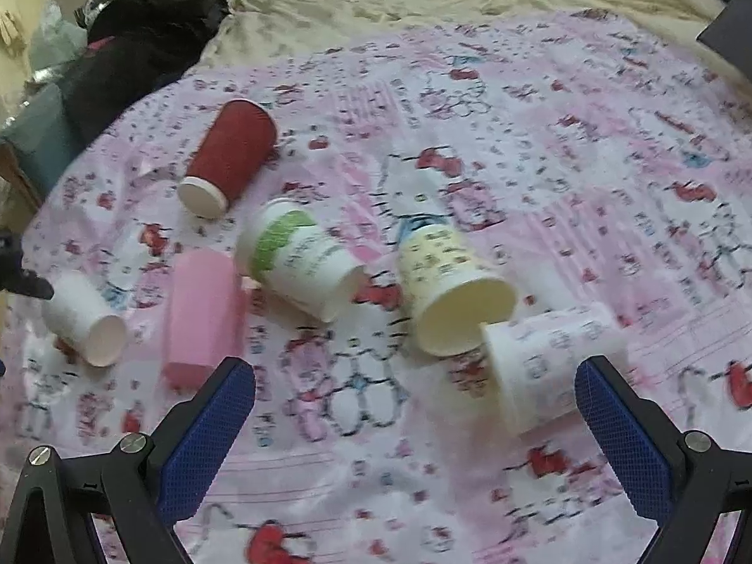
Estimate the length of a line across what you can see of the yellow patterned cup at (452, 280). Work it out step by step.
True span ≈ 5.7 cm
Edges: (411, 321), (477, 257)
Span in the image = √((477 − 411)² + (321 − 257)²) = 92 px
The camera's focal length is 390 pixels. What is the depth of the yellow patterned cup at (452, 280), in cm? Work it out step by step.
Depth = focal length × true span ÷ span in the image = 390 × 5.7 ÷ 92 = 24.2 cm
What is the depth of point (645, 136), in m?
0.392
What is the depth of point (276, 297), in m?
0.306
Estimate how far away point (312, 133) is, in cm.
47.8
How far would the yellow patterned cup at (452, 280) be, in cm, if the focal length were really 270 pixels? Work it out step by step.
Depth = focal length × true span ÷ span in the image = 270 × 5.7 ÷ 92 = 16.7 cm
